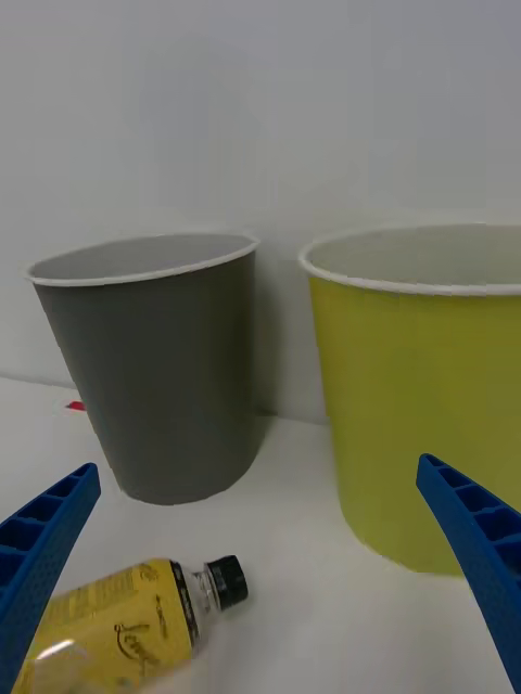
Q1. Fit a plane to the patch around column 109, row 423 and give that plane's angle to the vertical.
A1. 5 degrees

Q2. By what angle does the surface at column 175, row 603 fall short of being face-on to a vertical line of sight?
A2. 44 degrees

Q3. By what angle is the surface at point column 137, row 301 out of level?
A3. 80 degrees

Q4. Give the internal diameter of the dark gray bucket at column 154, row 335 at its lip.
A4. 7.3 in

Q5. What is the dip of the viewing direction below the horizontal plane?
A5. 24 degrees

